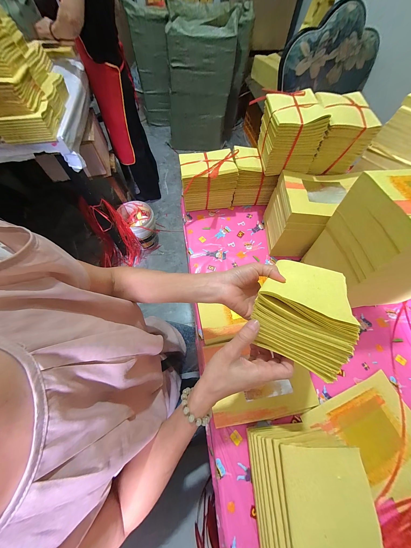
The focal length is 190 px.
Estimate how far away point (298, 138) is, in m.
0.452
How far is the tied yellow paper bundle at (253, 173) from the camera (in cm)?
62.6
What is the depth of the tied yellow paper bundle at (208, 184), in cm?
60.9
